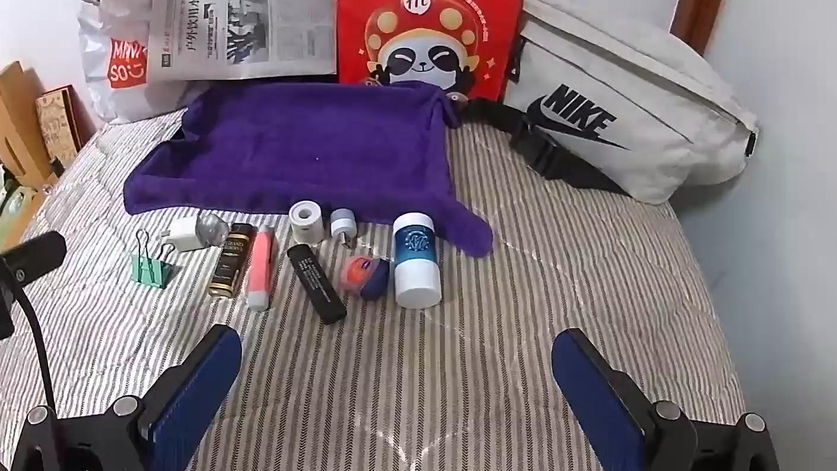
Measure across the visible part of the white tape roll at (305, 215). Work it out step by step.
True size ≈ 4.0 cm
Opposite edges: (302, 201), (312, 244)
Size in the image = √((312 - 302)² + (244 - 201)²) = 44 px
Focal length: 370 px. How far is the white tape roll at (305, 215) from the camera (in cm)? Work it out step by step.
Depth = focal length × true size / size in the image = 370 × 4.0 / 44 = 33.6 cm
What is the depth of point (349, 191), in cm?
32.8
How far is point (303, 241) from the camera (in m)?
0.33
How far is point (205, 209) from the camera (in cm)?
35.3
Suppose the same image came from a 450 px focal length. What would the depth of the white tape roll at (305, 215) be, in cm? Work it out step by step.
Depth = focal length × true size / size in the image = 450 × 4.0 / 44 = 40.9 cm
